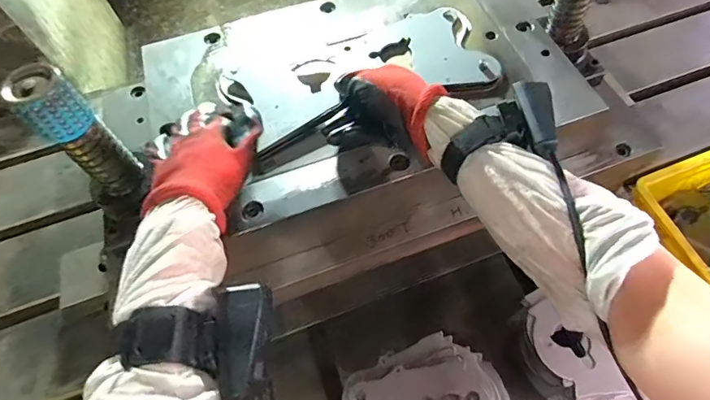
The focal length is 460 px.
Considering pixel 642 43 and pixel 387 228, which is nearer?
pixel 387 228

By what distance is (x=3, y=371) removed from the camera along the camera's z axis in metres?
0.68

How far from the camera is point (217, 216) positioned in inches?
14.61

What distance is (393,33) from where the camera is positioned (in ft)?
1.78

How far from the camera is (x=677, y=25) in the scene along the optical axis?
84.2 cm

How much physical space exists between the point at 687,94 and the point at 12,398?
3.898 feet

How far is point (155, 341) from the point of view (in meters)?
0.30

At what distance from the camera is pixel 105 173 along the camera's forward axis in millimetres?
490

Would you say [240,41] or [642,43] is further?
[642,43]

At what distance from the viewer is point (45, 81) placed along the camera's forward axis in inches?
15.84

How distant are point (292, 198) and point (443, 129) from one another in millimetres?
166

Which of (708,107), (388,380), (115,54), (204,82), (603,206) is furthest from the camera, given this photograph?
(115,54)

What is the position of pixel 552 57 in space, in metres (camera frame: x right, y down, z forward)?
(0.232, -0.167, 0.504)

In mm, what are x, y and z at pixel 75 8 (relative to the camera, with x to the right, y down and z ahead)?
(-622, -431, 1065)

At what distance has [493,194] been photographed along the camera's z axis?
1.119ft

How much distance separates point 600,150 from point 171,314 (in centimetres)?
49.3

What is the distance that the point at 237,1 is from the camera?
146.9cm

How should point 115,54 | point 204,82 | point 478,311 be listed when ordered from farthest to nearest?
point 115,54 → point 478,311 → point 204,82

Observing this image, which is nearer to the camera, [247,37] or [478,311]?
[247,37]

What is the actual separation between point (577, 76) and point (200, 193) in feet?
1.36

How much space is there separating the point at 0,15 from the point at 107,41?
1.447 ft

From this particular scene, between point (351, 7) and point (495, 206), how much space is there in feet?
1.24

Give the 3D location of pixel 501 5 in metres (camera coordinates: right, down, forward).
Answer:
(0.193, -0.256, 0.570)
